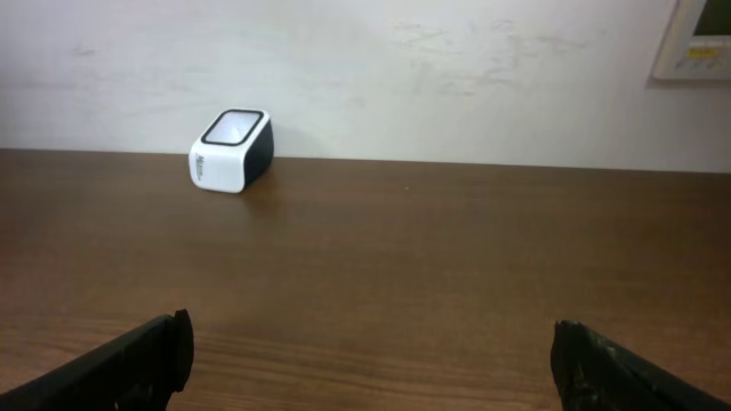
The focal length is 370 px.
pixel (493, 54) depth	53.4 cm
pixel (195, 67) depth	59.5 cm
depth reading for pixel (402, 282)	36.5 cm
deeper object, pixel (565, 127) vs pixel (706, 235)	pixel (565, 127)
